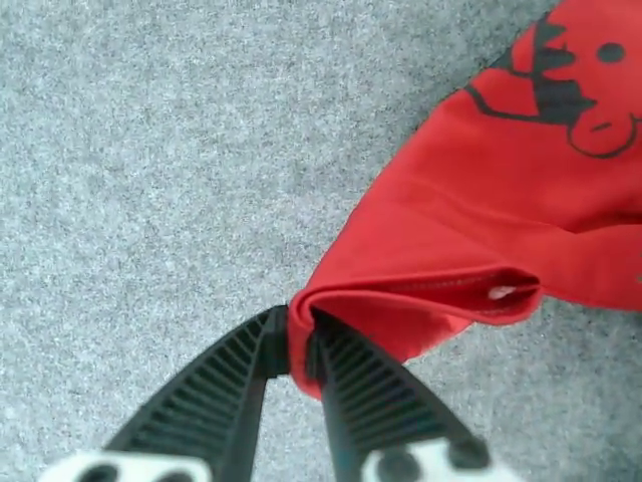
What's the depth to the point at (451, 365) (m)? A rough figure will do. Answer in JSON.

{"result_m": 0.26}

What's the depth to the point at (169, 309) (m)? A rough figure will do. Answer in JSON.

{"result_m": 0.29}

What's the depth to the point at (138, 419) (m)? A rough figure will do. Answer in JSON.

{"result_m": 0.09}

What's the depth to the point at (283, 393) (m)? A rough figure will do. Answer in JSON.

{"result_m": 0.28}

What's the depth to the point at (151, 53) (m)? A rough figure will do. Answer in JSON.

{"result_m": 0.27}

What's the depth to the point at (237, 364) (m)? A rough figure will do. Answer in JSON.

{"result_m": 0.11}

